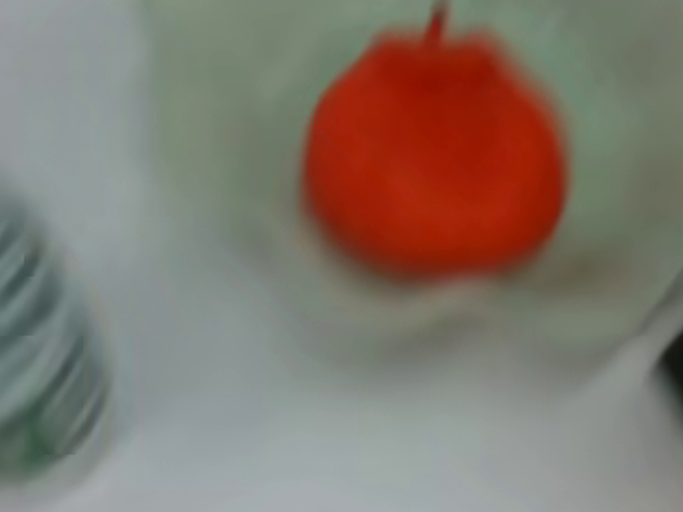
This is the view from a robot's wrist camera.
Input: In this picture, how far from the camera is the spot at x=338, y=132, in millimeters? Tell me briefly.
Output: Close to 360 mm.
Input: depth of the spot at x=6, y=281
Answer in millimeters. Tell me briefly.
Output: It's about 256 mm away.
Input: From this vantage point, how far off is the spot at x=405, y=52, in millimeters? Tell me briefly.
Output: Roughly 365 mm.
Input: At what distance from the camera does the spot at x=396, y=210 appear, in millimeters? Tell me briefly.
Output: Roughly 351 mm.
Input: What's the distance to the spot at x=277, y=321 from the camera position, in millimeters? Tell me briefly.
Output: It's about 391 mm away.
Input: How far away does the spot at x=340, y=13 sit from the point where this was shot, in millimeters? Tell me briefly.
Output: 438 mm from the camera.
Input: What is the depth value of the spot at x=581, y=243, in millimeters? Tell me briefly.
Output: The spot at x=581, y=243 sits about 408 mm away.
